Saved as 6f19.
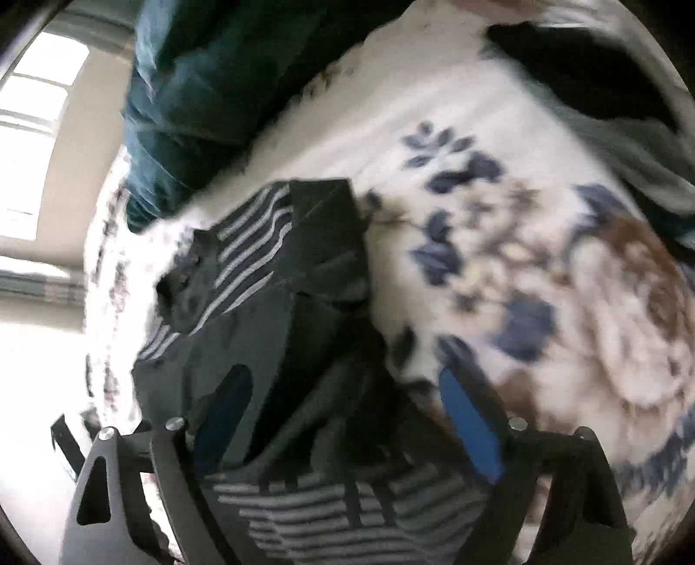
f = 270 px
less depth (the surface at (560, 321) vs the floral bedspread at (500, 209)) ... the surface at (560, 321)
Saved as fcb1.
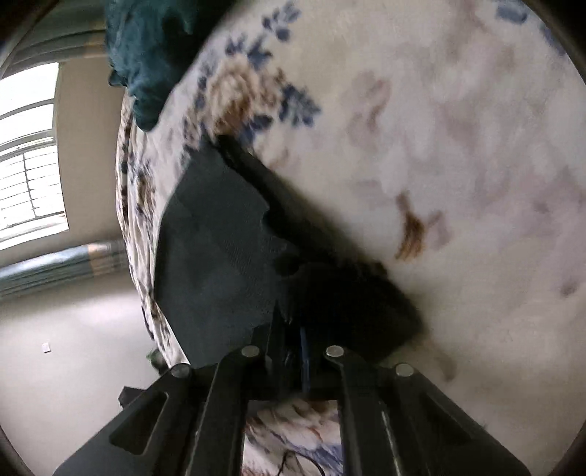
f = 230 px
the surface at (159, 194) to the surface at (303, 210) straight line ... 0.36 m
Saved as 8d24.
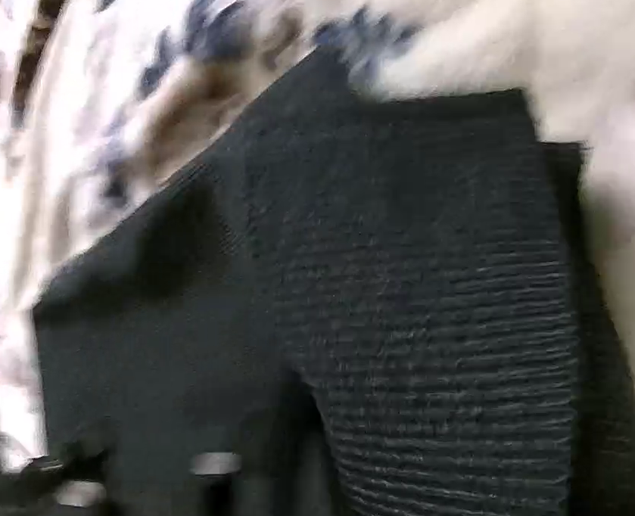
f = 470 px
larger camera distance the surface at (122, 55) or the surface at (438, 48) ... the surface at (122, 55)
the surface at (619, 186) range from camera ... 0.11 m
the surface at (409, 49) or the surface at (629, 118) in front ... the surface at (629, 118)
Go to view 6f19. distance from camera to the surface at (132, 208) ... 0.38 m
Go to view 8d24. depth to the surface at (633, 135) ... 0.11 m
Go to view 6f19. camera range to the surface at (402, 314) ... 0.20 m
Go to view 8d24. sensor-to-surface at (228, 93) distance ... 0.21 m
